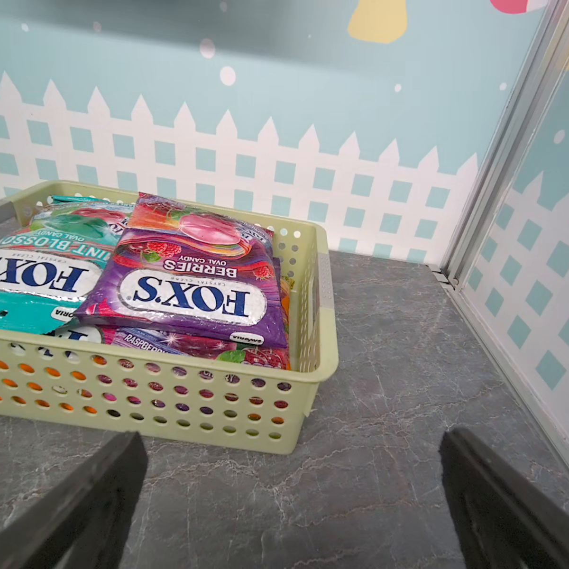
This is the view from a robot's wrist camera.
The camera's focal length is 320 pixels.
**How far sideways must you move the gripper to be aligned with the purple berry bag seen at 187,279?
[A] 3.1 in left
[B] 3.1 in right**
A

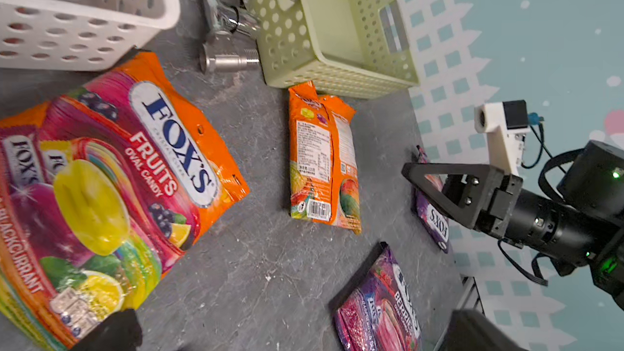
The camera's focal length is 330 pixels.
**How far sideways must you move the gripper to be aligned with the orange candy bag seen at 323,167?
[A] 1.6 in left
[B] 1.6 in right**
B

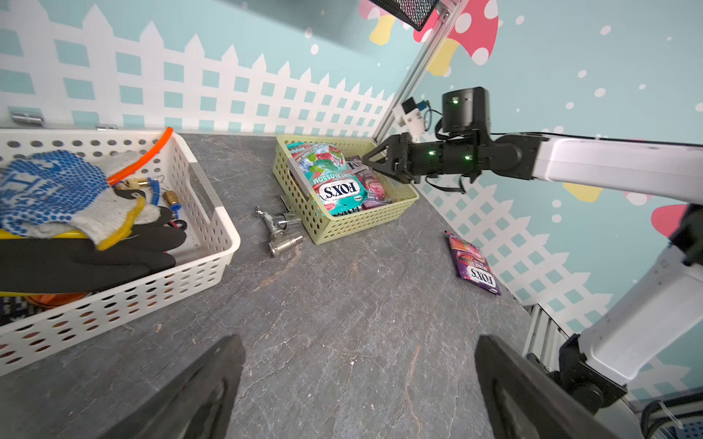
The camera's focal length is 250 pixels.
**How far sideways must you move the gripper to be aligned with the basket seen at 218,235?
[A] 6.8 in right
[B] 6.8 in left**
B

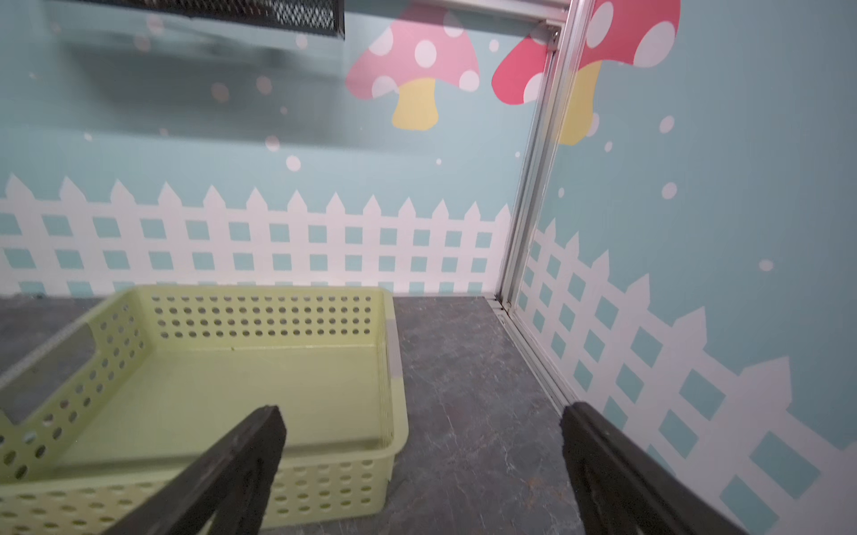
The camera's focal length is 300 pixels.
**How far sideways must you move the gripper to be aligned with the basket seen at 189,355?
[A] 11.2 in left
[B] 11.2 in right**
A

